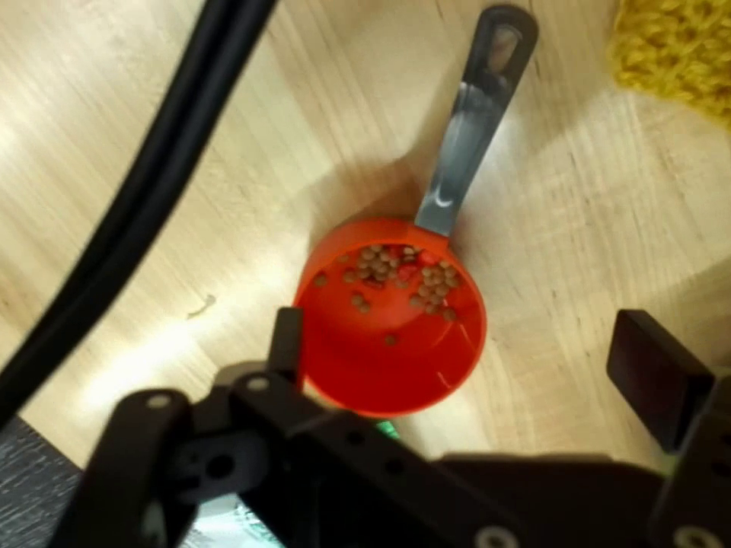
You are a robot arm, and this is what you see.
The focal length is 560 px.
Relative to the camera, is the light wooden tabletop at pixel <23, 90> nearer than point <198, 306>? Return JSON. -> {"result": true}
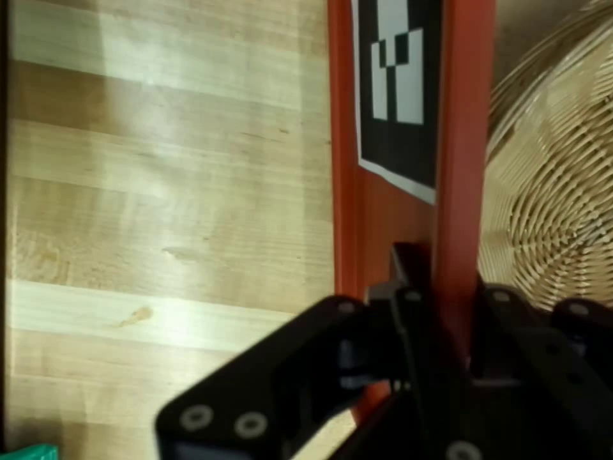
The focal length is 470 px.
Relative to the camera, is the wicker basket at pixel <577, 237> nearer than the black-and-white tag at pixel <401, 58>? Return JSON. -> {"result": false}
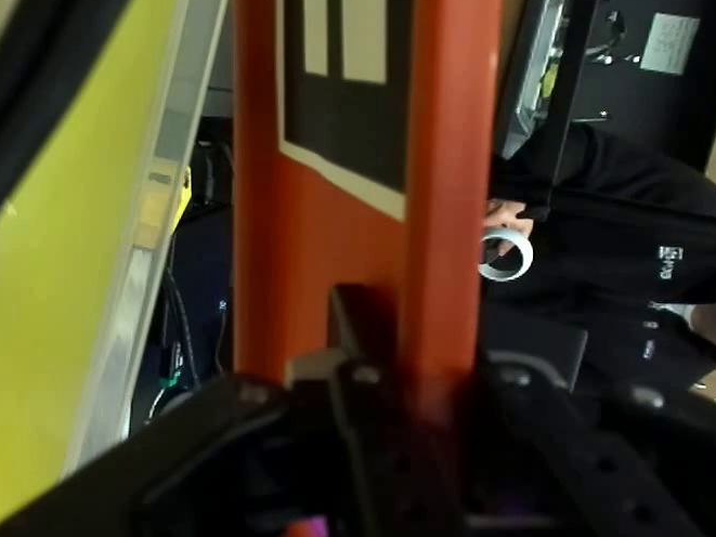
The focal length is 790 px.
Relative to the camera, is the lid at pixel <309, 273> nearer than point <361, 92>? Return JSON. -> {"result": false}
